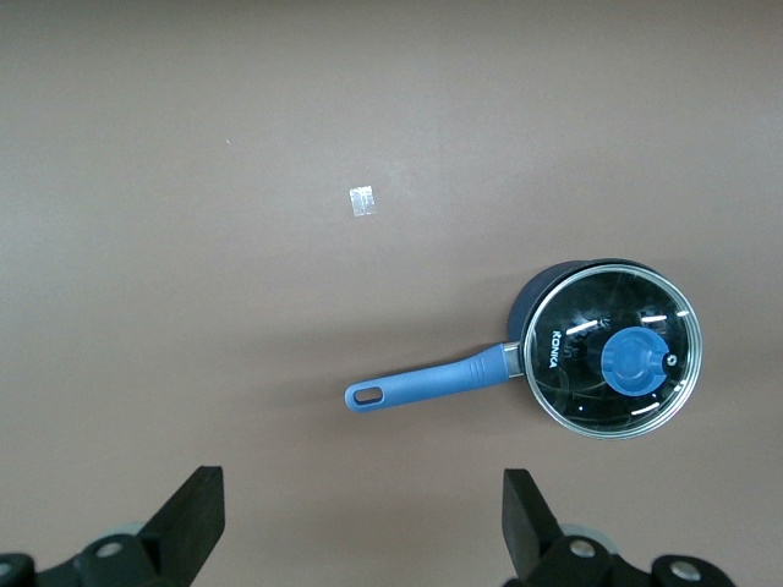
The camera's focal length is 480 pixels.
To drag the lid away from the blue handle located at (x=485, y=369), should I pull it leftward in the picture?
no
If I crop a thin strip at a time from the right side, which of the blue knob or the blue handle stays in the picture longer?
the blue handle
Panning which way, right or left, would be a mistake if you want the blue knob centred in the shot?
left
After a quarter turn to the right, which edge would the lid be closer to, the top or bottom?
bottom
